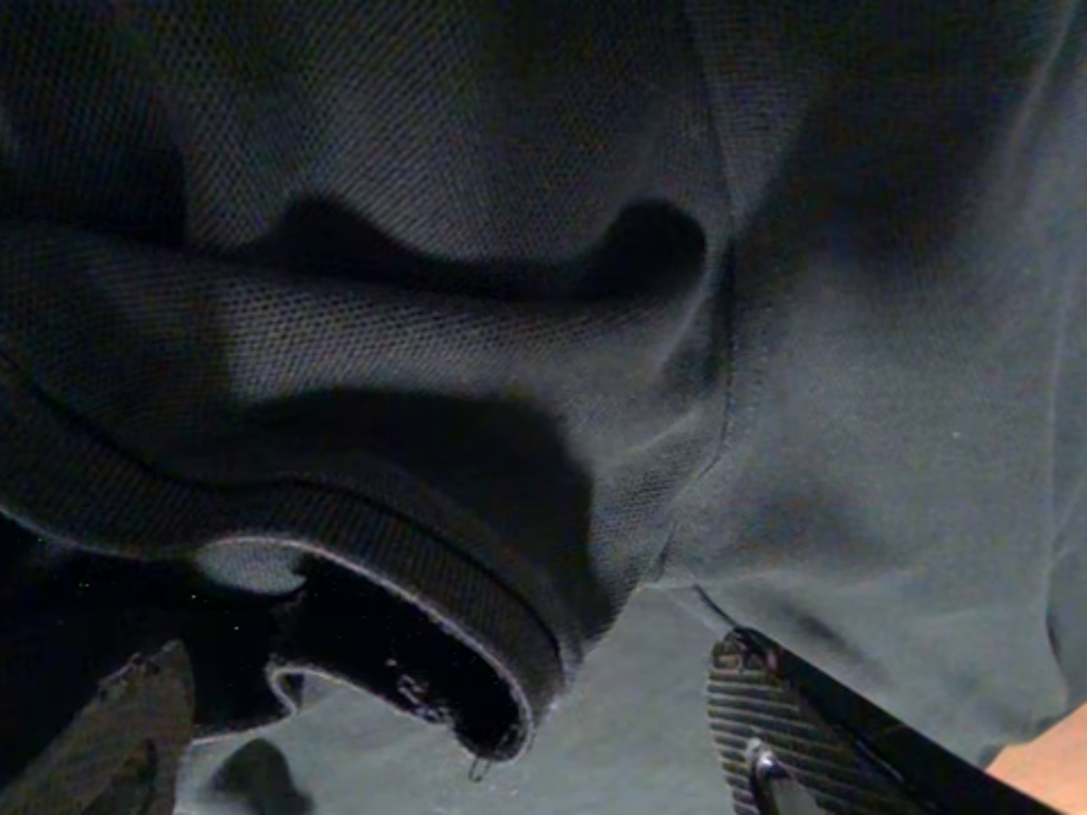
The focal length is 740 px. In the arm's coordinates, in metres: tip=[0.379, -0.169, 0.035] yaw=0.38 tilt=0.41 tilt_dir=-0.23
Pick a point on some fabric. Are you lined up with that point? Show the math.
Fabric: at (424, 318)
Spot straight below the gripper: (424, 614)
Error right in the image ≈ 0.008 m
Error up in the image ≈ 0.033 m
Image right, in the arm's axes = (cos(yaw), sin(yaw)) = (cos(0.38), sin(0.38)) = (0.929, 0.371)
Image up, in the arm's axes = (-sin(yaw), cos(yaw)) = (-0.371, 0.929)
Move = error right * image right + error up * image up = 0.008 * (0.929, 0.371) + 0.033 * (-0.371, 0.929) = (-0.005, 0.034) m
Target = tip + move = (0.379, -0.169) + (-0.005, 0.034) = (0.374, -0.135) m
Length of the move = sqrt((-0.005)^2 + 0.034^2) = 0.034 m
Lined up (within 0.02 m)? 0.034 >= 0.02, so no
